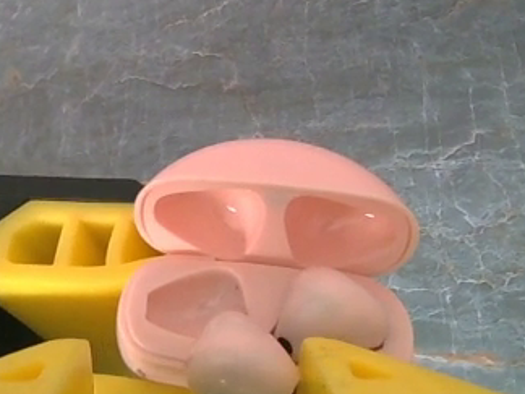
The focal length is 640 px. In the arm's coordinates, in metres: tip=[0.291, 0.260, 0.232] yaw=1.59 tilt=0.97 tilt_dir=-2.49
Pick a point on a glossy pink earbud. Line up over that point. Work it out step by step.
Glossy pink earbud: at (240, 367)
Going straight down, the gripper lands at: (200, 365)
Error right in the picture ≈ 0.007 m
Error up in the picture ≈ 0.000 m
Picture right, in the arm's axes = (cos(yaw), sin(yaw)) = (cos(1.59), sin(1.59)) = (-0.019, 1.000)
Picture up, in the arm's axes = (-sin(yaw), cos(yaw)) = (-1.000, -0.019)
Move = error right * picture right + error up * picture up = 0.007 * (-0.019, 1.000) + 0.000 * (-1.000, -0.019) = (0.000, 0.007) m
New position = tip + move = (0.291, 0.260) + (0.000, 0.007) = (0.291, 0.267) m
Length of the move = sqrt(0.000^2 + 0.007^2) = 0.007 m
Lined up to begin with (within 0.02 m)? 0.007 < 0.02, so yes
